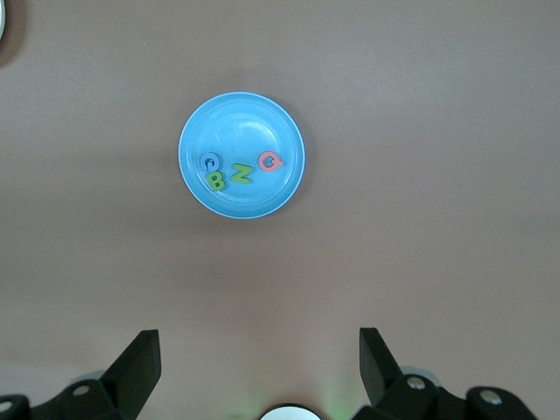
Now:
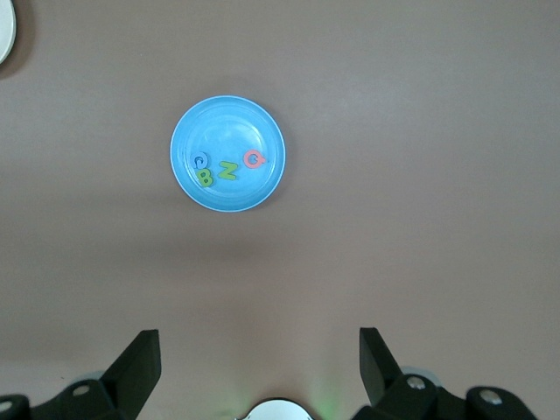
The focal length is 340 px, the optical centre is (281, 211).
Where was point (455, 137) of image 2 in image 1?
[492, 140]
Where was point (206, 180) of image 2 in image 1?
[217, 184]
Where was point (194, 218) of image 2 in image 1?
[205, 223]
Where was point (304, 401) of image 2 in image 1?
[316, 407]
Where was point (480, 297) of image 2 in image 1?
[507, 309]
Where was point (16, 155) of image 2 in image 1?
[12, 153]
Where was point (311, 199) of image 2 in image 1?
[330, 204]
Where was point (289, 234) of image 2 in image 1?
[306, 241]
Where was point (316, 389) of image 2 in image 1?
[329, 396]
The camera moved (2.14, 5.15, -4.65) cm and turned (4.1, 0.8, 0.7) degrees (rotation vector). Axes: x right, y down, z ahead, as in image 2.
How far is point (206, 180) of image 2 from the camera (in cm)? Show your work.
In image 1: (217, 184)
Lens distortion: small
Without the rotation = (217, 184) rotated by (-4.1, -0.8, -0.7) degrees = (212, 209)
Shift in y = 209 - 180 = 29 px
Pixels from centre = 209 - 211 = -2 px
Depth = (focal length × move down - pixels from centre × move ahead) / shift = (340 × 5.15 - (-2) × (-4.65)) / 29 = (1751 - 9.3) / 29 = 1741.7 / 29 = 60.1 cm
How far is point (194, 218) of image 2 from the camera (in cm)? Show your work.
In image 1: (205, 223)
Lens distortion: small
Without the rotation = (205, 223) rotated by (-4.1, -0.8, -0.7) degrees = (200, 249)
Shift in y = 249 - 218 = 31 px
Pixels from centre = 249 - 211 = 38 px
Depth = (focal length × move down - pixels from centre × move ahead) / shift = (340 × 5.15 - 38 × (-4.65)) / 31 = (1751 - (-176.7)) / 31 = 1927.7 / 31 = 62.2 cm
